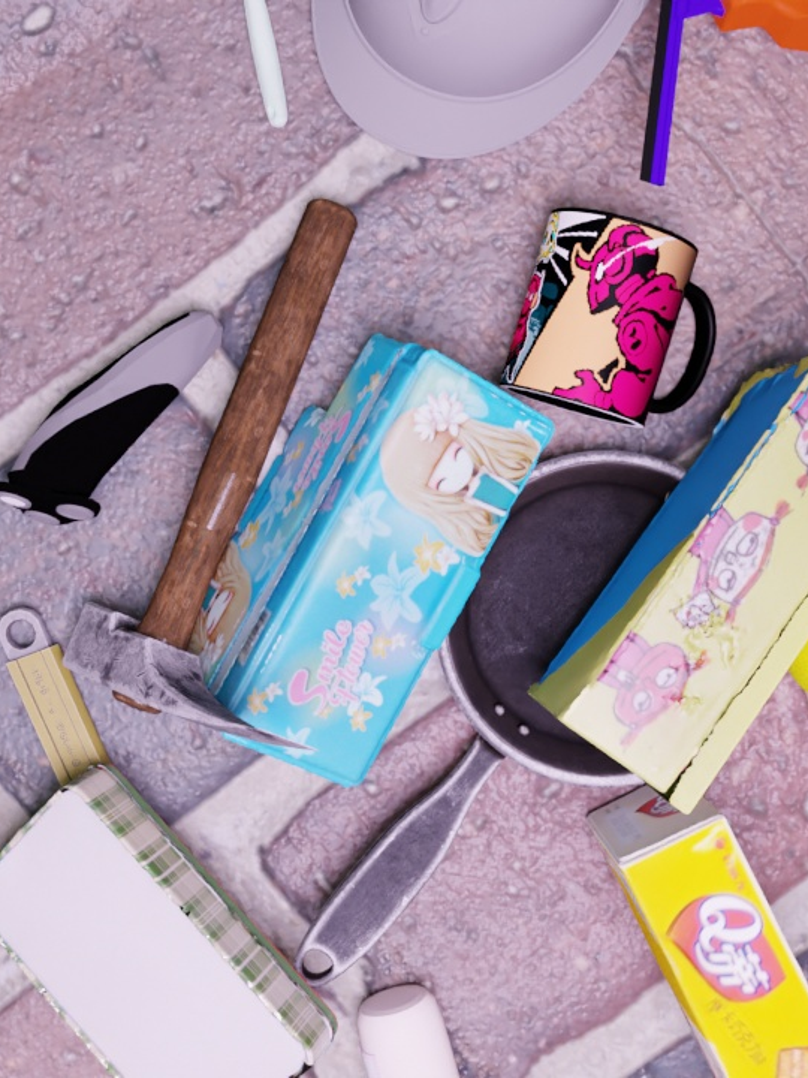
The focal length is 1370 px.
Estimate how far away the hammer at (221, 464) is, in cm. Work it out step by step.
Edges: (314, 200), (161, 711)
Real size across the view ≈ 28.1 cm
Size in the image = √((314 - 161)² + (711 - 200)²) = 533 px
Depth = focal length × real size / size in the image = 1370 × 28.1 / 533 = 72.2 cm
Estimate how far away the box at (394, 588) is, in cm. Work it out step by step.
Edges: (460, 363), (249, 748)
Real size across the view ≈ 24.4 cm
Size in the image = √((460 - 249)² + (748 - 363)²) = 439 px
Depth = focal length × real size / size in the image = 1370 × 24.4 / 439 = 76.1 cm
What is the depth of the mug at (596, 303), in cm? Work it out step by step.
Edges: (647, 222), (587, 415)
Real size across the view ≈ 11.0 cm
Size in the image = √((647 - 587)² + (415 - 222)²) = 202 px
Depth = focal length × real size / size in the image = 1370 × 11.0 / 202 = 74.6 cm
